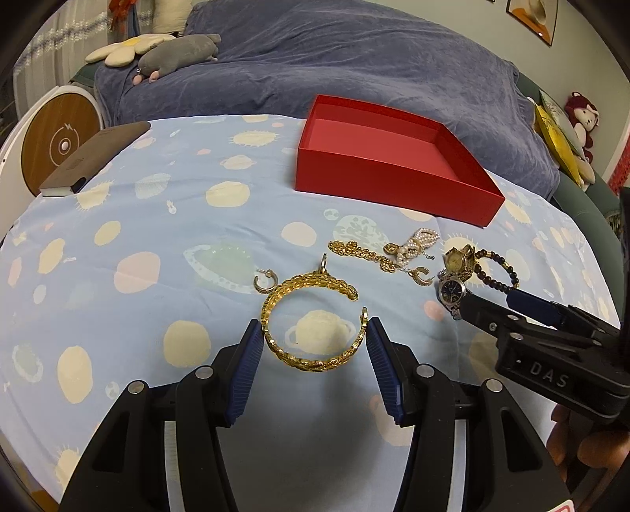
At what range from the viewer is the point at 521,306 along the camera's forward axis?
5.92 inches

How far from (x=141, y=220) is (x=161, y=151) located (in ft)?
0.505

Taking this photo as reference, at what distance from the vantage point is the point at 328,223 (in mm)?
216

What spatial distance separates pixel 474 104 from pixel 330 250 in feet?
4.070

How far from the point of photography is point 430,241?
213 millimetres

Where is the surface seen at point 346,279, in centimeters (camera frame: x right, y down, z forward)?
(2.3, 1.1, 18.2)

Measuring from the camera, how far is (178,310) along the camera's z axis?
0.146 metres

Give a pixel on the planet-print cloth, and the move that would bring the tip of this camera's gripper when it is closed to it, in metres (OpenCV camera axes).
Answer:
(158, 236), offset (-0.139, -0.059, 0.050)

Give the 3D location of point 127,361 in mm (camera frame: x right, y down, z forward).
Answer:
(-125, 64, 116)

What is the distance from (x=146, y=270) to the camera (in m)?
0.160

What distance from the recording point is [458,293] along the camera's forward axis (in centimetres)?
17.1

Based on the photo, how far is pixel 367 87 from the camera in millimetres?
661

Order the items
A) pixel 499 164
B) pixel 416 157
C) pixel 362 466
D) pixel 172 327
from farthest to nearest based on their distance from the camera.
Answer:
1. pixel 499 164
2. pixel 416 157
3. pixel 172 327
4. pixel 362 466

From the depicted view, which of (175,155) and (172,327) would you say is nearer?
(172,327)

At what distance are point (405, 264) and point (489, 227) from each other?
0.167 metres

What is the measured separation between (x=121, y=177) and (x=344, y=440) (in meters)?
0.367

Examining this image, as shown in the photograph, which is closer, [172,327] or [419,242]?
[172,327]

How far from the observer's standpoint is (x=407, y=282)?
0.188 metres

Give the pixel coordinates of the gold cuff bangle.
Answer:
[311,321]
